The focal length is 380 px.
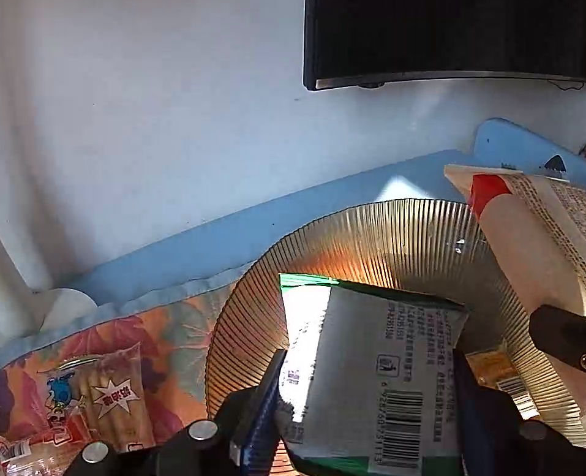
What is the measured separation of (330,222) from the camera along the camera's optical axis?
275mm

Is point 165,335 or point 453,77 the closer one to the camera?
point 165,335

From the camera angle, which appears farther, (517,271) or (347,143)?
(347,143)

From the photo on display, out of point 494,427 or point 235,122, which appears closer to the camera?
point 494,427

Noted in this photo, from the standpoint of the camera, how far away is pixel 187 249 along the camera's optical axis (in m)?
0.393

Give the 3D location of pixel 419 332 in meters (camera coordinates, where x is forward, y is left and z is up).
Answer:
(0.103, -0.036, -0.028)

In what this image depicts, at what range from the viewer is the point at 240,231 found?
1.349 ft

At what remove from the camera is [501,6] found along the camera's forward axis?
0.304 metres

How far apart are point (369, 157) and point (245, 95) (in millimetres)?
201

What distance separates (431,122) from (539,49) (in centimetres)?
19.4

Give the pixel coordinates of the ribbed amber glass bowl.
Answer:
(367,242)

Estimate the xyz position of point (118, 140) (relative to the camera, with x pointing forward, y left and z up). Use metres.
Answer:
(0.327, 0.170, 0.093)

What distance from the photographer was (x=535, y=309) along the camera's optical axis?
122mm

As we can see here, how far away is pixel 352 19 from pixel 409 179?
268 millimetres

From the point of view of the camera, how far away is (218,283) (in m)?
0.327

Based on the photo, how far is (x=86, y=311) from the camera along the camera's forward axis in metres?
0.300

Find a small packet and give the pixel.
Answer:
(502, 381)

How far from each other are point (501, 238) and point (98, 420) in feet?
0.814

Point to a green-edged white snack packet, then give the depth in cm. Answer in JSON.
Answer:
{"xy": [373, 375], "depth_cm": 9.5}

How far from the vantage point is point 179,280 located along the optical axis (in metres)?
0.355

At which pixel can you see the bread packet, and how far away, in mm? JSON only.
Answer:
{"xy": [570, 253], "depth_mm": 127}

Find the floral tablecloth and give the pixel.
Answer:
[24,394]
